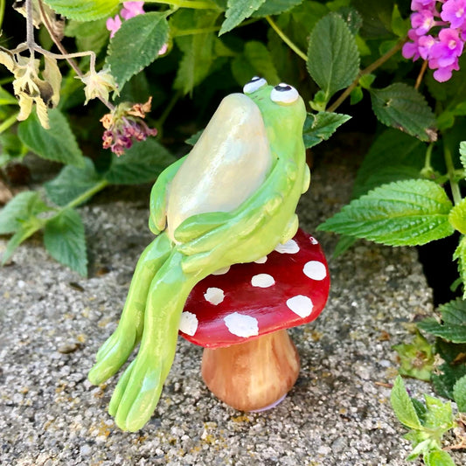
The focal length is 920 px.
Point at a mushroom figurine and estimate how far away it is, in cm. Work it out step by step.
Location: (256, 322)
Endpoints: (216, 395), (305, 233)
Apparent size = sqrt((305 - 216)^2 + (395 - 233)^2) = 185 px
Physical size ≈ 5.1 cm
Depth = focal length * physical size / apparent size = 920 * 5.1 / 185 = 25.4 cm
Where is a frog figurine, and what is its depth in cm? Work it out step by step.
Location: (206, 232)
Endpoints: (109, 413), (288, 85)
Apparent size = sqrt((288 - 109)^2 + (413 - 85)^2) = 374 px
Physical size ≈ 9.7 cm
Depth = focal length * physical size / apparent size = 920 * 9.7 / 374 = 23.9 cm
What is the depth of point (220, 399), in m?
0.28
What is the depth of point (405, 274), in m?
0.33
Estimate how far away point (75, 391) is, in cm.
28.7
